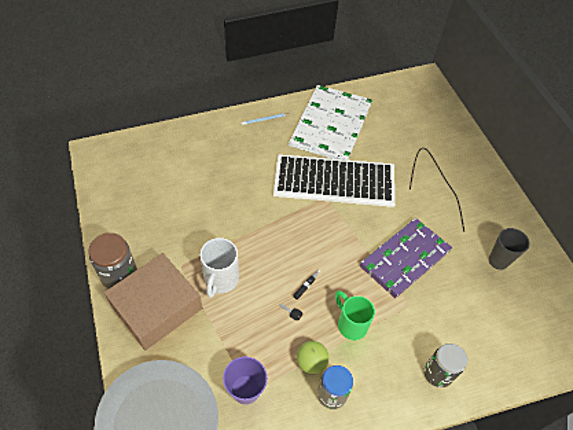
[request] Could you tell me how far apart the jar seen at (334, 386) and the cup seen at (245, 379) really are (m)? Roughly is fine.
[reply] 0.2 meters
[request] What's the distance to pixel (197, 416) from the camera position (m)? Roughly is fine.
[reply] 1.1 meters
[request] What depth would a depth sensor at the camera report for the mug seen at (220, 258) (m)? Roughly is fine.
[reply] 1.3 meters
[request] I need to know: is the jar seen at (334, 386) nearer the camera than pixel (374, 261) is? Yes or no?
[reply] yes
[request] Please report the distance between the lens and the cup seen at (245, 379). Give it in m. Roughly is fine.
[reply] 1.1 meters
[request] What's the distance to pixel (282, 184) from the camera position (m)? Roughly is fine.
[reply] 1.4 meters
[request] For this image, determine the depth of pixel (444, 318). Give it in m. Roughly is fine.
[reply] 1.2 meters
